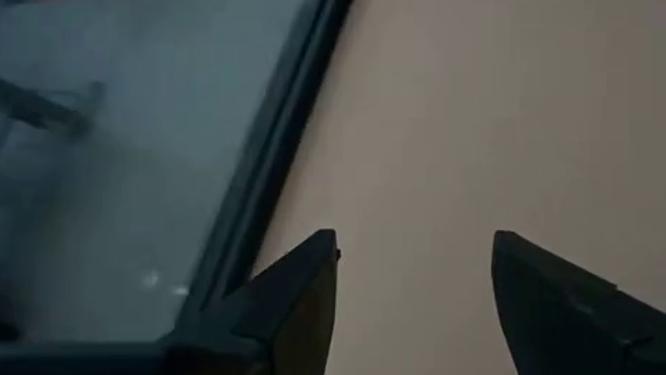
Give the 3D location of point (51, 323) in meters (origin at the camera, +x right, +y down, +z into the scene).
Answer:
(-1.081, 0.524, 1.912)

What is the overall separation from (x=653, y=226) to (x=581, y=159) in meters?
0.042

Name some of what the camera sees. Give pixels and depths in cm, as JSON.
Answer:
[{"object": "dark rail", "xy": [280, 98], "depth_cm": 30.7}]

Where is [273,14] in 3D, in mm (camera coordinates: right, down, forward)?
(-234, -689, 1845)

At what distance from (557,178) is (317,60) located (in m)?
0.178

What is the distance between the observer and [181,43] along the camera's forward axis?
7.106 feet

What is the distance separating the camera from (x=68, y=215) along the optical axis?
2.142m

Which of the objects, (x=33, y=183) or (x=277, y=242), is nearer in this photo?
(x=277, y=242)

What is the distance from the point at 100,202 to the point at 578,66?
2137mm

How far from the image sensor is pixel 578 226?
0.190 metres

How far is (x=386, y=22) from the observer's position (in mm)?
299

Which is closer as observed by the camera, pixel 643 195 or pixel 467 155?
pixel 643 195

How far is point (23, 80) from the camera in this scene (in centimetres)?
303.5

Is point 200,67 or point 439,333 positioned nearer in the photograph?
point 439,333

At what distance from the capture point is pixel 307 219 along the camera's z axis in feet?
0.920

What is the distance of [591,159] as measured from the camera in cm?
19.6

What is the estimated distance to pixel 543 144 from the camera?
21.1 centimetres

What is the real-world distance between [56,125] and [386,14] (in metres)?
2.624
